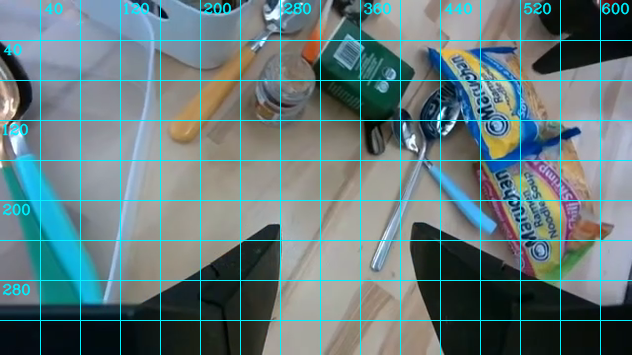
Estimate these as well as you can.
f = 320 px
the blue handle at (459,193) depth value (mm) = 317
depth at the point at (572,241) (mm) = 314
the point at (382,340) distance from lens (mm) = 270
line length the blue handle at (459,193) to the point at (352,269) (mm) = 135
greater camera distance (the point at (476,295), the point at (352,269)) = point at (352,269)
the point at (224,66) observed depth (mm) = 267
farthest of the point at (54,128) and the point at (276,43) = point at (276,43)
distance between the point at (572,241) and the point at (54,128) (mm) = 455
